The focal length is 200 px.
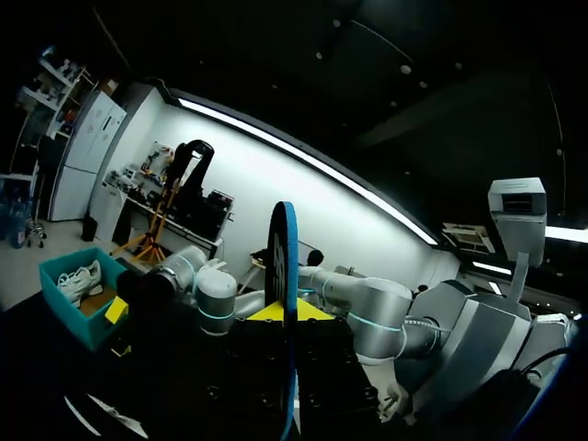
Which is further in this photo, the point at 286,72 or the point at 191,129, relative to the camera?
the point at 191,129

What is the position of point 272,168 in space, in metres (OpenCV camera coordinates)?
(-0.333, -0.943, 3.129)

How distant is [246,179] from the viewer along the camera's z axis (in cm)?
303.4

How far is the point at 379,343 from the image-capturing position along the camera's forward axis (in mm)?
291

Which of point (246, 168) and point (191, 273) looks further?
point (246, 168)

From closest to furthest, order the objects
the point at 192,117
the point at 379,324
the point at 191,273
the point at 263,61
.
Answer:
the point at 379,324, the point at 191,273, the point at 263,61, the point at 192,117

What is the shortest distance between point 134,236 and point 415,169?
16.357 ft

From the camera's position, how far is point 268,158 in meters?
3.110

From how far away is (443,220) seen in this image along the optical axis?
322.0cm

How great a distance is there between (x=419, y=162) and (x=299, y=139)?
6.767 ft

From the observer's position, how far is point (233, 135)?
2.962 m

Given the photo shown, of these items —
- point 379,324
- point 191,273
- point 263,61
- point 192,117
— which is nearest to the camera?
point 379,324

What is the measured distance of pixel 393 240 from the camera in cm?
372.3

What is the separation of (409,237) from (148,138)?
576.9 cm

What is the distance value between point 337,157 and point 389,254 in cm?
227.9

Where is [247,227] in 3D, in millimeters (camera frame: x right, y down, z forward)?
(-718, 34, 3061)

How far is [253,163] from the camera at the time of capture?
10.014 feet

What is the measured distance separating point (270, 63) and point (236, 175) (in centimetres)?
185.3

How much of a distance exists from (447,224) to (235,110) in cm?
420.0

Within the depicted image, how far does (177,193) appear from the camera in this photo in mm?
2248

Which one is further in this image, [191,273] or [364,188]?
[364,188]

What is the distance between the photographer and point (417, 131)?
80.46 inches

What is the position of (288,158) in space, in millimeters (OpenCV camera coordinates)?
(-59, -1141, 3187)
